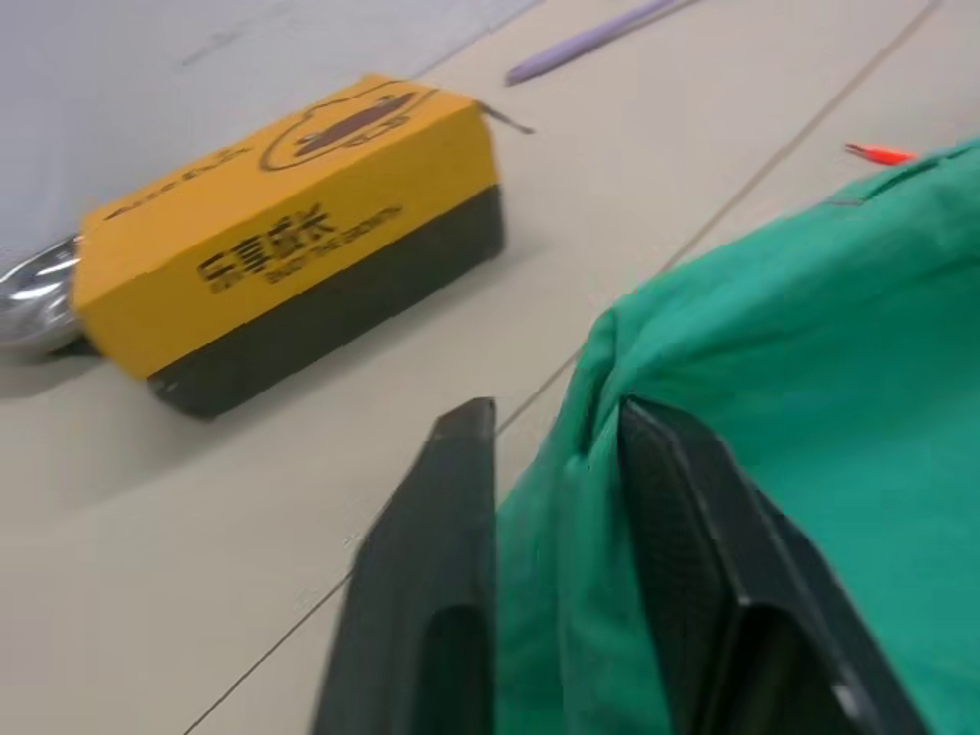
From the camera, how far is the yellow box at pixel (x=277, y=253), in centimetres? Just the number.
27.5
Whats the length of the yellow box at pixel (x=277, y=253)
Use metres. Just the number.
0.203
